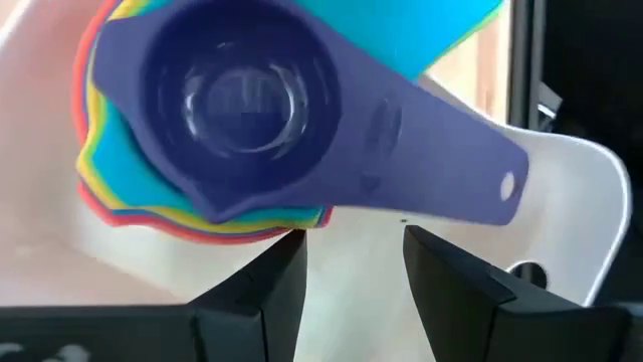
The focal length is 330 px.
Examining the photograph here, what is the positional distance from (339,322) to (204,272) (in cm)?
8.5

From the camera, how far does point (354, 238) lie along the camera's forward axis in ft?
0.646

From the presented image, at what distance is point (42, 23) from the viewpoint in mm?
144

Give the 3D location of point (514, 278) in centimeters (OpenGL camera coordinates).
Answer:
(4.1, -2.0, -6.9)

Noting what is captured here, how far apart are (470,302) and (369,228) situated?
0.134 m

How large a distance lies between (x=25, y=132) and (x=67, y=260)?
0.062 metres

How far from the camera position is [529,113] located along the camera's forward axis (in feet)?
0.724

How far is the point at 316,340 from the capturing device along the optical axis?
193 millimetres

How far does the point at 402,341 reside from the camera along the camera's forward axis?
0.211 metres

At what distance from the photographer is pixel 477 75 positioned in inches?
8.42

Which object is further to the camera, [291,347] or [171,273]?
[171,273]

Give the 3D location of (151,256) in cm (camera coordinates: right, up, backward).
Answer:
(-8.8, -3.7, -16.4)

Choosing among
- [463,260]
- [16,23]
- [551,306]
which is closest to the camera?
[551,306]

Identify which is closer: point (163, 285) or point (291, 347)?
point (291, 347)

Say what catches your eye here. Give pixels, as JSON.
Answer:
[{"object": "measuring cups", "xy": [237, 101]}, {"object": "white basket", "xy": [563, 190]}]

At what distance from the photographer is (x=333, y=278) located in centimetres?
19.4

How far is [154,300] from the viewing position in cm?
16.6
